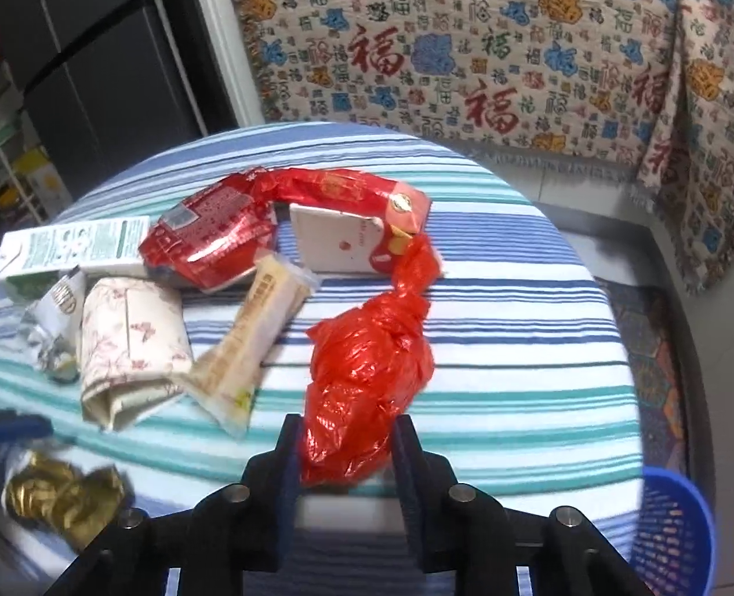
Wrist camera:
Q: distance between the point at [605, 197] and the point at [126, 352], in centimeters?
100.6

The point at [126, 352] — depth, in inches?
5.6

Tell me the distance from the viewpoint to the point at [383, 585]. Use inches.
3.9

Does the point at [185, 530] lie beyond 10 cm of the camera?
No

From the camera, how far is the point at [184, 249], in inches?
6.9

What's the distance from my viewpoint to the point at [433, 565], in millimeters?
59

